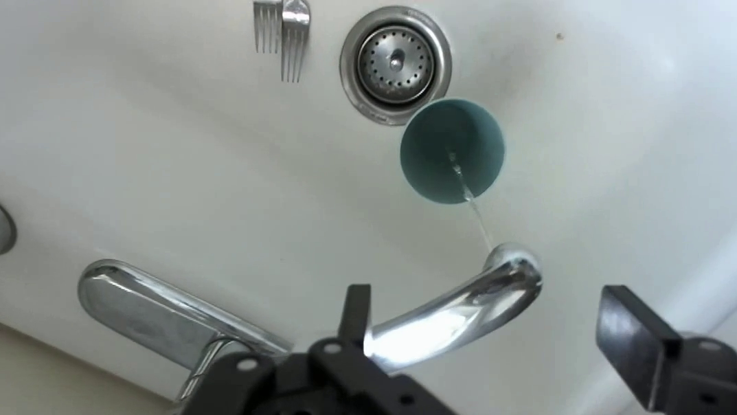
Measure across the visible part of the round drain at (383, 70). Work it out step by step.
Actual size ≈ 11.6 cm
Endpoints: (347, 96), (440, 30)
Apparent size = √((440 - 347)² + (96 - 30)²) = 114 px
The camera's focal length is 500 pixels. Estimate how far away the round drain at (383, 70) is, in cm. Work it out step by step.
Distance = focal length · actual size / apparent size = 500 · 11.6 / 114 = 50.9 cm
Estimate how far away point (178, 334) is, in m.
0.413
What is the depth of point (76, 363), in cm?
44.1
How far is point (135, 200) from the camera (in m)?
0.452
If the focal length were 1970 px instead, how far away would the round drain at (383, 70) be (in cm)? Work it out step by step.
Distance = focal length · actual size / apparent size = 1970 · 11.6 / 114 = 200.5 cm
